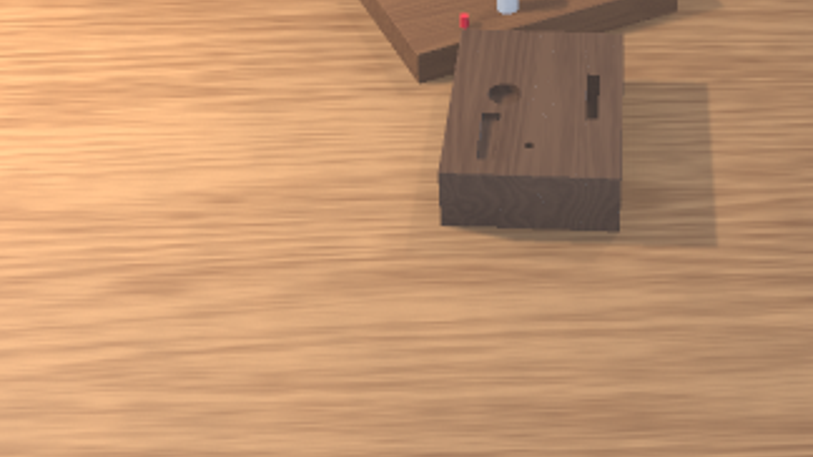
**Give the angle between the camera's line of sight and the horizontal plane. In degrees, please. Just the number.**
42

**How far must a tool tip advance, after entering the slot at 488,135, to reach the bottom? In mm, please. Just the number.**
5

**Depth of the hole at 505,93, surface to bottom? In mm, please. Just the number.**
7

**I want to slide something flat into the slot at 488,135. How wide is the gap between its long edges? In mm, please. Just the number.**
11

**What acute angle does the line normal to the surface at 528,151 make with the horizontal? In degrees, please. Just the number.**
89

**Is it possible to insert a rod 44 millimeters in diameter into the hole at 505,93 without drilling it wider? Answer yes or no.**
No.

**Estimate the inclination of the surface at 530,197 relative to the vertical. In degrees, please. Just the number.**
0

